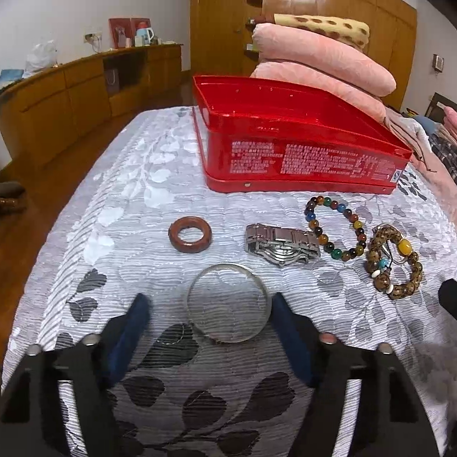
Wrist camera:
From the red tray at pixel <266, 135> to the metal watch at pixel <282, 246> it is 0.08 metres.
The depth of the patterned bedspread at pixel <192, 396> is 0.09 metres.
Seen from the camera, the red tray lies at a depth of 0.14 metres.
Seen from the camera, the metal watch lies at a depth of 0.13 metres.
